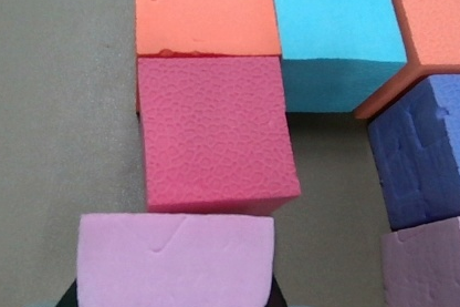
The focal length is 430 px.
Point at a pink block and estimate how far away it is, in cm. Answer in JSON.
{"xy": [174, 287], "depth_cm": 12.2}
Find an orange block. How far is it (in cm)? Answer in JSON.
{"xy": [459, 24], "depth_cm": 20.1}
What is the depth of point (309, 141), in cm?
23.8
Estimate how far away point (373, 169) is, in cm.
23.7
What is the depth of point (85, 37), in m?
0.242
